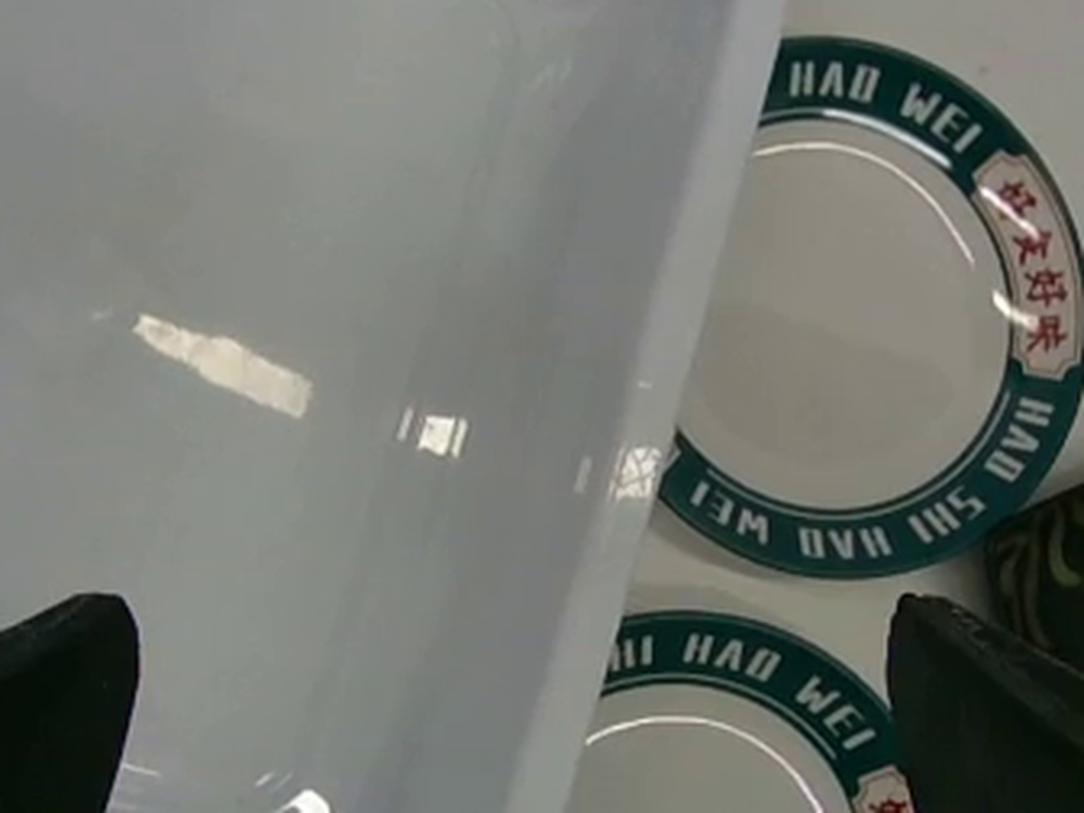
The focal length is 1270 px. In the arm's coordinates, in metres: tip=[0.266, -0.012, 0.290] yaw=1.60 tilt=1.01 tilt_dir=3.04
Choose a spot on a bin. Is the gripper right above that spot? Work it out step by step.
Bin: pixel (166, 272)
Spot straight below the gripper: (381, 620)
Gap right in the picture ≈ -0.074 m
Gap up in the picture ≈ 0.117 m
Picture right, in the arm's axes = (cos(yaw), sin(yaw)) = (cos(1.60), sin(1.60)) = (-0.029, 1.000)
Picture up, in the arm's axes = (-sin(yaw), cos(yaw)) = (-1.000, -0.029)
Move = gap right · picture right + gap up · picture up = -0.074 · (-0.029, 1.000) + 0.117 · (-1.000, -0.029) = (-0.115, -0.077) m
Target = tip + move = (0.266, -0.012) + (-0.115, -0.077) = (0.151, -0.089) m
Distance to move = √((-0.115)² + (-0.077)²) = 0.138 m
Lined up (within 0.02 m)? 0.138 ≥ 0.02, so no
